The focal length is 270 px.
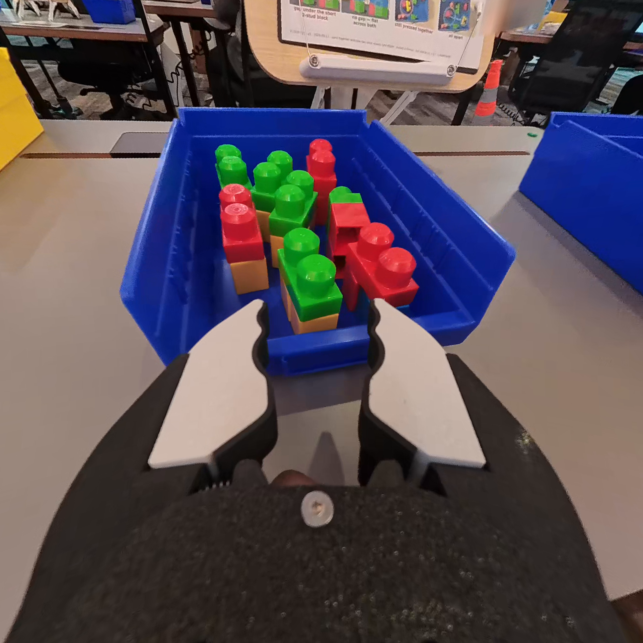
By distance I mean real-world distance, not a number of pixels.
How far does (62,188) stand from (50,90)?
4.16 meters

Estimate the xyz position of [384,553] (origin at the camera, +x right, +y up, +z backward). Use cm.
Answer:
(1.0, -3.8, -4.4)

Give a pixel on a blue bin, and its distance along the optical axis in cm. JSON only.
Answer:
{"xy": [174, 250], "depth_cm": 18.2}

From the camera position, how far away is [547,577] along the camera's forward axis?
4.4 centimetres

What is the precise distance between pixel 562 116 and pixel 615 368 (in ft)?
1.20

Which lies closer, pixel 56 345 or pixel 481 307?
pixel 481 307

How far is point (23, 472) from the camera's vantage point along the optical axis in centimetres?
16.2

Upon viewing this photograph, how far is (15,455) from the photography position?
167 mm

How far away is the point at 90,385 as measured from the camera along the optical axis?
0.20 metres

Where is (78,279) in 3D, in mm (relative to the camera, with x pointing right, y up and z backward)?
(-236, 41, -263)

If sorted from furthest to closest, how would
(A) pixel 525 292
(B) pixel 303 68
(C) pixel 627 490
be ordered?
(B) pixel 303 68, (A) pixel 525 292, (C) pixel 627 490

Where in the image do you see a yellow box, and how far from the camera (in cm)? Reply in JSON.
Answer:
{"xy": [14, 111], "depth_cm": 40.7}

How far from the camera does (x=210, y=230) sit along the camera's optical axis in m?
0.30

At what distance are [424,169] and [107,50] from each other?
250.6 cm

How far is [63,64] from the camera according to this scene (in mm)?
1780

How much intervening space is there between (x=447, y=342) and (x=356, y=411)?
8.8 cm

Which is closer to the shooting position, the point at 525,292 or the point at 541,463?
the point at 541,463

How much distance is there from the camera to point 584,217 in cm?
34.9

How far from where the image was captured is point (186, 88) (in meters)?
1.97

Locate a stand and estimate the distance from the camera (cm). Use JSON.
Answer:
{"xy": [375, 68], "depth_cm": 34.5}
